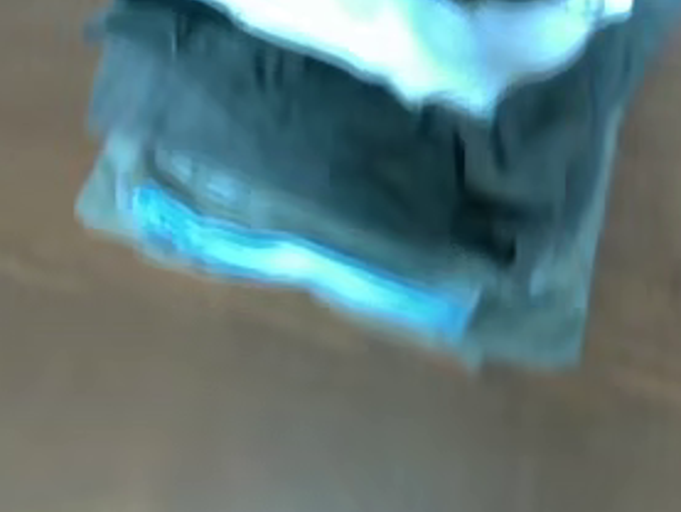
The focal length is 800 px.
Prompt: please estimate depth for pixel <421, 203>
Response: Approximately 38.1 cm.

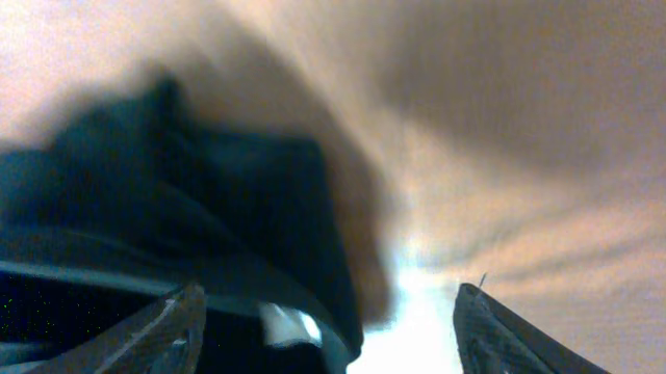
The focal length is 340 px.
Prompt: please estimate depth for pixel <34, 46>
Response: Approximately 25.4 cm.

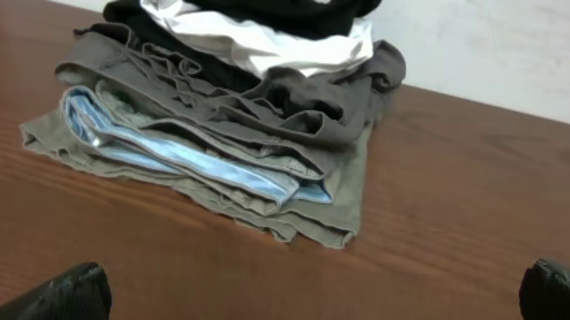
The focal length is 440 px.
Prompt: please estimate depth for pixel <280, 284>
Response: Approximately 30.2 cm.

